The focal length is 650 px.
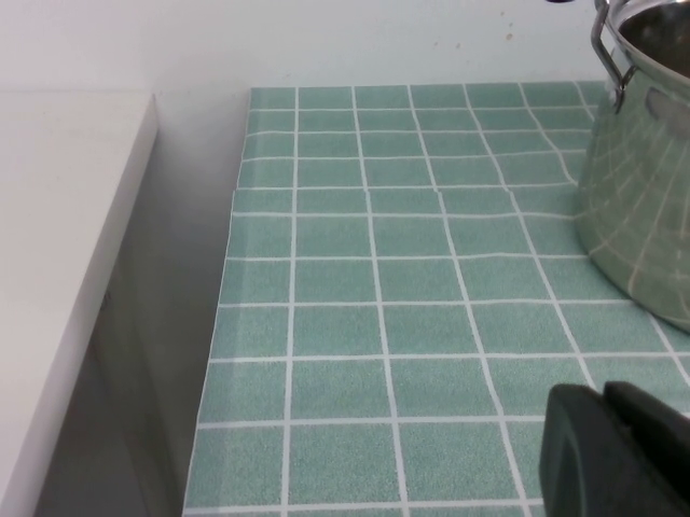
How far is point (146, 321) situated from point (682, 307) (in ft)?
1.763

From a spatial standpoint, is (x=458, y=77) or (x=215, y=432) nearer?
(x=215, y=432)

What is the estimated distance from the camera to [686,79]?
0.917 ft

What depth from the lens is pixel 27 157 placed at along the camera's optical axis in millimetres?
457

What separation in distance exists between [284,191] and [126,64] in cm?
20.2

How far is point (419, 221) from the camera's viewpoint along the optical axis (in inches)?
16.51

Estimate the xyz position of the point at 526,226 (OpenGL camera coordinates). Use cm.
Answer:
(11.8, 2.6, -41.6)

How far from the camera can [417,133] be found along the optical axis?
51.5 centimetres

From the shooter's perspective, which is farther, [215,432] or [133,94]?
[133,94]

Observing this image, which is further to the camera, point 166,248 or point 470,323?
point 166,248

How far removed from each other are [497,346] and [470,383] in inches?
1.21

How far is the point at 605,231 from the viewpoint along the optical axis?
365 millimetres

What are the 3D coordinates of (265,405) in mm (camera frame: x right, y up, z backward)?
(-34, -64, -298)

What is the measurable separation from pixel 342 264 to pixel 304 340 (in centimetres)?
6.7

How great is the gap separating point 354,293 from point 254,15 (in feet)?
0.922

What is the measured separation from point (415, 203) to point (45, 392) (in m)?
0.251

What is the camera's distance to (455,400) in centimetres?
30.5

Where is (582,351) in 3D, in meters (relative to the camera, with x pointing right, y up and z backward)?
(0.122, -0.043, -0.331)

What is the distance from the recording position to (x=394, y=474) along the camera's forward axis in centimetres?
27.4

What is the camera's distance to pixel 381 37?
0.548m

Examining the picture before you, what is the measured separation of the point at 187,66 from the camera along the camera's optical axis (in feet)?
1.778
